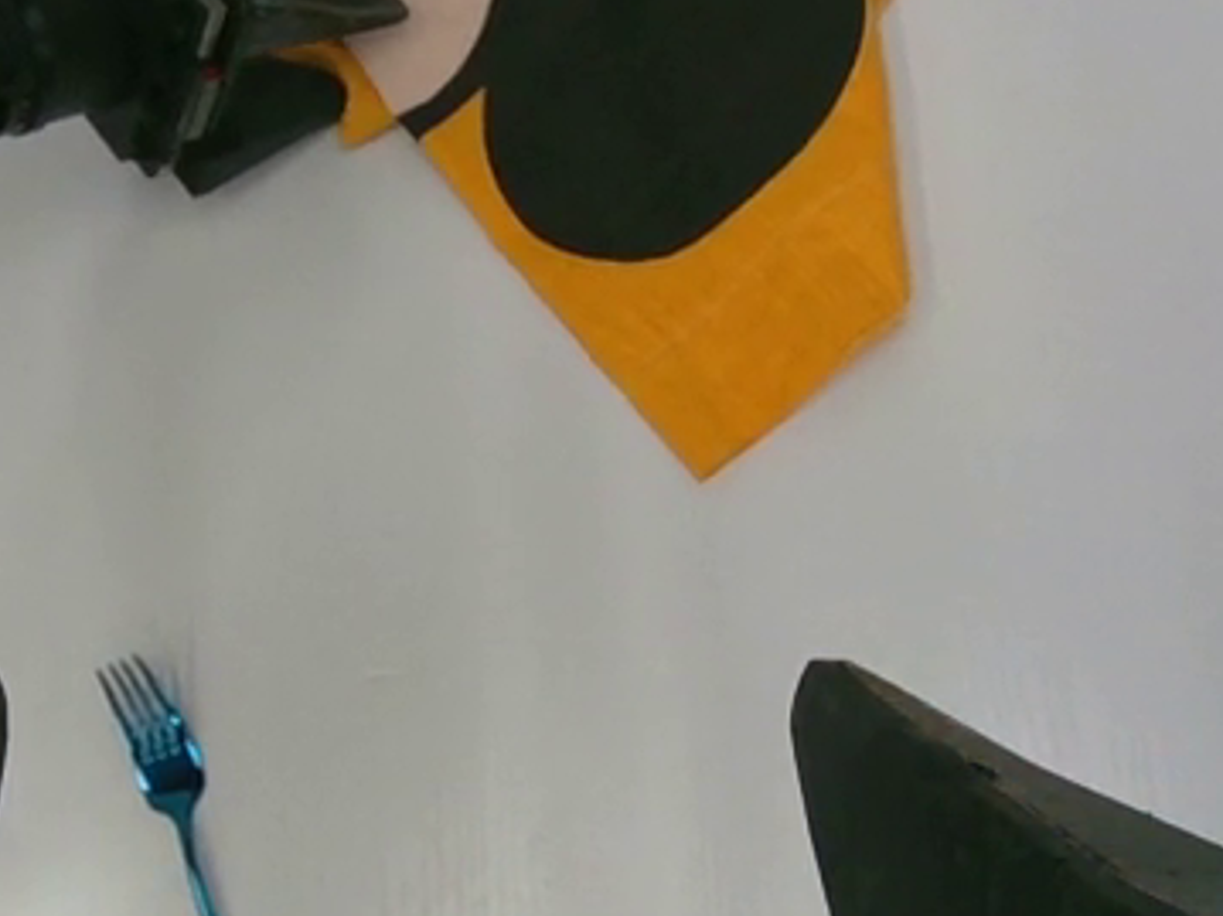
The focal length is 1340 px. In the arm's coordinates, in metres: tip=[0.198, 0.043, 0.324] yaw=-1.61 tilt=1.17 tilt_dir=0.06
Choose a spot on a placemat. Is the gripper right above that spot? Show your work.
Placemat: at (700, 42)
Where the gripper would land: (621, 815)
Gap right in the image ≈ 0.042 m
Gap up in the image ≈ 0.276 m
Image right, in the arm's axes = (cos(yaw), sin(yaw)) = (cos(-1.61), sin(-1.61)) = (-0.039, -0.999)
Image up, in the arm's axes = (-sin(yaw), cos(yaw)) = (0.999, -0.039)
Move = gap right × image right + gap up × image up = 0.042 × (-0.039, -0.999) + 0.276 × (0.999, -0.039) = (0.274, -0.053) m
Goal = tip + move = (0.198, 0.043) + (0.274, -0.053) = (0.472, -0.010) m
Distance to move = √(0.274² + (-0.053)²) = 0.279 m
Lined up (within 0.02 m)? 0.279 ≥ 0.02, so no
